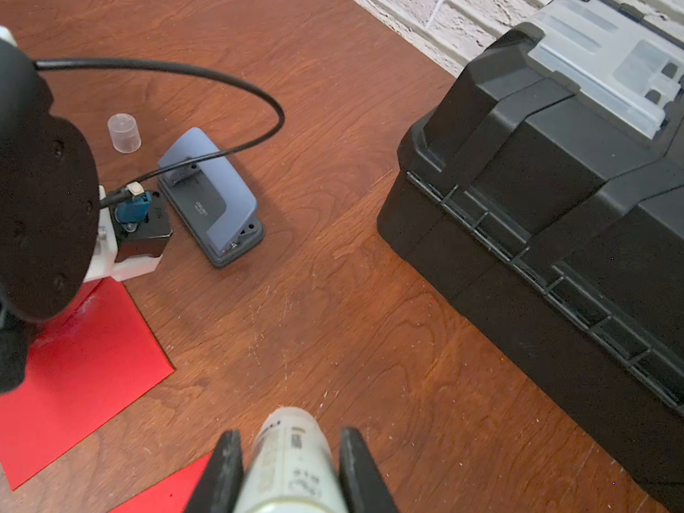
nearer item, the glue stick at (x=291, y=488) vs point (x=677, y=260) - the glue stick at (x=291, y=488)
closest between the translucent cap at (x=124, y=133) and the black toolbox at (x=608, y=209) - the black toolbox
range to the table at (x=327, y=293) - 0.322 m
